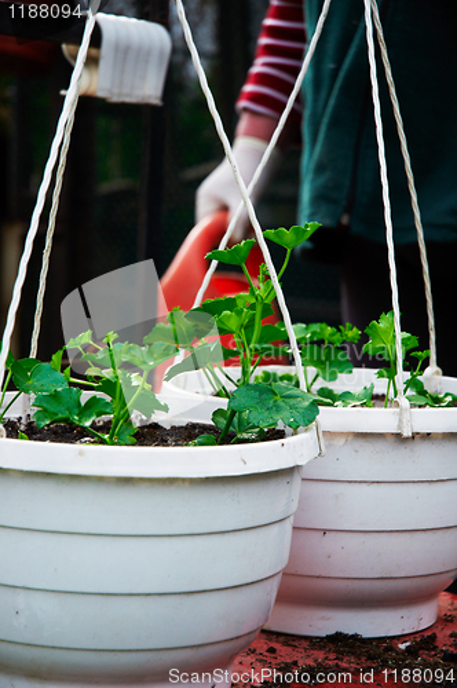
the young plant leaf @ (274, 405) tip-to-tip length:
6 cm.
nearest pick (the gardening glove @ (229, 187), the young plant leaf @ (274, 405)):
The young plant leaf.
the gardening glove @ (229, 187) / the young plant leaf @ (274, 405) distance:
60 cm.
